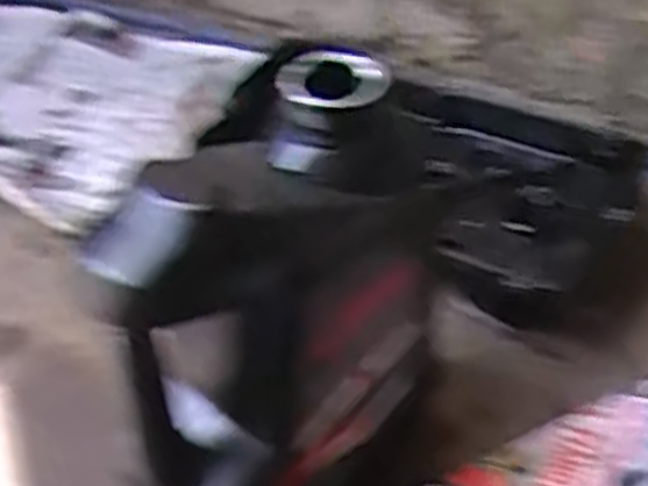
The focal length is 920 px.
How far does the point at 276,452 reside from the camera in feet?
1.668

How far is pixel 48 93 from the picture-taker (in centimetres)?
95.4

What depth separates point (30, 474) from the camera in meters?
0.633

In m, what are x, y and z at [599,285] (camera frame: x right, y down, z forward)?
(0.223, 0.034, 0.740)

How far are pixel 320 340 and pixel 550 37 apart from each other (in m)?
0.426

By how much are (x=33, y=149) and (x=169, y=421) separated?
473 mm

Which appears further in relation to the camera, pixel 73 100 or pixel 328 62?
pixel 73 100

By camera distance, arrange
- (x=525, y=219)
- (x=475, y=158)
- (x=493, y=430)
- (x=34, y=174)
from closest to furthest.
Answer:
(x=493, y=430), (x=525, y=219), (x=475, y=158), (x=34, y=174)

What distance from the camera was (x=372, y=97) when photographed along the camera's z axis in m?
0.447

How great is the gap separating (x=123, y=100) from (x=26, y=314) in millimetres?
284

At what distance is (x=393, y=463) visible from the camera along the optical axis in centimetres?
59.8

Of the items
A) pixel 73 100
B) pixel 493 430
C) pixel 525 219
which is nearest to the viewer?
pixel 493 430

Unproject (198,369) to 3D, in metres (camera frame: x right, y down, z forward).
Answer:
(-0.075, 0.076, 0.556)

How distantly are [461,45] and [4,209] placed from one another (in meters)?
0.441

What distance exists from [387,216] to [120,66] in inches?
22.76

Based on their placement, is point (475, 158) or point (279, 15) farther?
point (279, 15)

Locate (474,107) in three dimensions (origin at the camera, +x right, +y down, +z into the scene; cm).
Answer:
(14.1, -12.8, 86.6)

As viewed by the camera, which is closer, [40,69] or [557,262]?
[557,262]

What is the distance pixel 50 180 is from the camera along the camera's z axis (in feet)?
2.866

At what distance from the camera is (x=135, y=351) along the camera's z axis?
437mm

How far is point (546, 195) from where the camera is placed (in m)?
0.715

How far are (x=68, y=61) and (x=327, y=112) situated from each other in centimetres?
58.8

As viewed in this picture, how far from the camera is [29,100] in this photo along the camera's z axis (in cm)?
94.7
